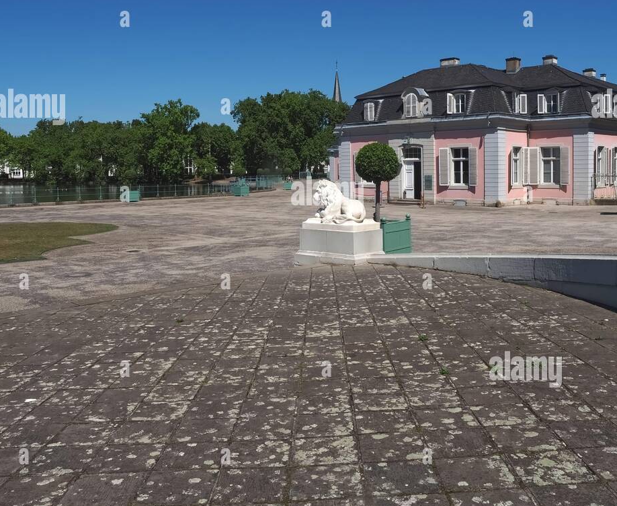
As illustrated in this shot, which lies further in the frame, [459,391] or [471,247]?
[471,247]

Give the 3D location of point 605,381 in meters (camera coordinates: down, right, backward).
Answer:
(1.14, 2.65, -5.72)

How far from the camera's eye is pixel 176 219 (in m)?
30.8

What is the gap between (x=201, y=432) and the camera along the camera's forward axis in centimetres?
493

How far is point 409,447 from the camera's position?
454 cm

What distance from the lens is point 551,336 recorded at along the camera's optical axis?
7210mm

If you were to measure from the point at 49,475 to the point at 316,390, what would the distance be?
2277mm

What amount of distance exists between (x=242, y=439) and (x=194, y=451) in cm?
37

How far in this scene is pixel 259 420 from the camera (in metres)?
5.13

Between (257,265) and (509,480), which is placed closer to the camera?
(509,480)

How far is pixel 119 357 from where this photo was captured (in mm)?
6949

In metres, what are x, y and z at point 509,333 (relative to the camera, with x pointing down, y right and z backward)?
(0.92, 2.30, -7.36)

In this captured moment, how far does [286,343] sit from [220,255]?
9586mm

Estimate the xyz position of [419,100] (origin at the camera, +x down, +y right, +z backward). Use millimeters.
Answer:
(-9183, 6672, -38442)

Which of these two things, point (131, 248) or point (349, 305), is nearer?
point (349, 305)

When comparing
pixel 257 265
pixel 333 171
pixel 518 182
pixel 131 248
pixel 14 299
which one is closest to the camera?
pixel 14 299

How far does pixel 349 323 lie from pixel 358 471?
3.88 meters

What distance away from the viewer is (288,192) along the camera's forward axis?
5756cm

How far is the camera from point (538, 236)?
749 inches

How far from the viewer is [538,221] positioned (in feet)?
82.9

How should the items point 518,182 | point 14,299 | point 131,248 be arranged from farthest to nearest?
point 518,182
point 131,248
point 14,299

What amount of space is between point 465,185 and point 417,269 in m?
26.5

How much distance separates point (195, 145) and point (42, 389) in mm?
74457
